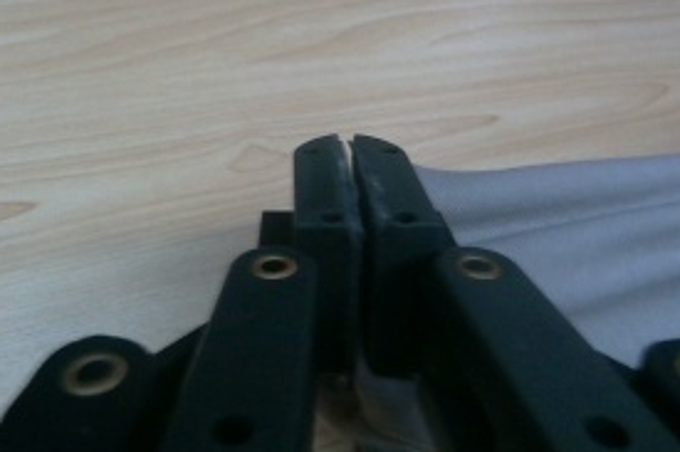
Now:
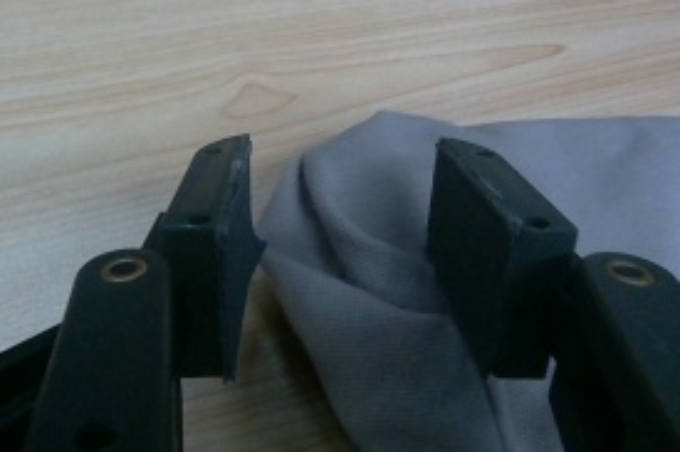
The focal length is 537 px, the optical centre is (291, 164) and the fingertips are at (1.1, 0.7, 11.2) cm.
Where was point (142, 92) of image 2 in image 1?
[166, 151]
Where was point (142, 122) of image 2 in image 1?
[166, 174]
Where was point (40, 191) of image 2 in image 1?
[89, 227]
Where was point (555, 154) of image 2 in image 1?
[479, 191]
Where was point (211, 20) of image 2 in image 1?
[219, 95]
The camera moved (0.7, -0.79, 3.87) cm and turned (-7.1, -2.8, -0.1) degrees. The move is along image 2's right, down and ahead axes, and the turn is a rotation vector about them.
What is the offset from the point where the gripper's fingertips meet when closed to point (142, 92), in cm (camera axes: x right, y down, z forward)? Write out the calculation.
In image 1: (166, 151)
Lens distortion: small
With the camera's turn undone = (166, 151) rotated by (7.1, 2.8, 0.1) degrees = (192, 84)
Parallax in x = 192 - 142 = 50 px
Pixels from centre = 192 - 291 = -99 px
Depth = (focal length * move right - pixels from centre * move ahead) / parallax = (537 * 0.7 - (-99) * 3.87) / 50 = (375.9 - (-383.13)) / 50 = 759.03 / 50 = 15.2 cm
Right of the camera = (x - centre x) * depth / focal length = (142 - 291) * 15.2 / 537 = -4.2 cm
Down from the camera = (y - centre y) * depth / focal length = (92 - 164) * 15.2 / 537 = -2.0 cm
From the fingertips = (right, down, depth) - fingertips = (-4.2, -2.0, 15.2) - (1.1, 0.7, 11.2) = (-5.3, -2.7, 4.0) cm
Between the fingers? no
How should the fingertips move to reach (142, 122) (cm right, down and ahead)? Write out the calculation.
In image 1: (166, 174)
Lens distortion: small
With the camera's turn undone = (166, 174) rotated by (7.1, 2.8, 0.1) degrees = (193, 107)
Parallax in x = 193 - 142 = 51 px
Pixels from centre = 193 - 291 = -98 px
Depth = (focal length * move right - pixels from centre * move ahead) / parallax = (537 * 0.7 - (-98) * 3.87) / 51 = (375.9 - (-379.26)) / 51 = 755.16 / 51 = 14.8 cm
Right of the camera = (x - centre x) * depth / focal length = (142 - 291) * 14.8 / 537 = -4.1 cm
Down from the camera = (y - centre y) * depth / focal length = (122 - 164) * 14.8 / 537 = -1.2 cm
From the fingertips = (right, down, depth) - fingertips = (-4.1, -1.2, 14.8) - (1.1, 0.7, 11.2) = (-5.2, -1.9, 3.6) cm
Between the fingers? no
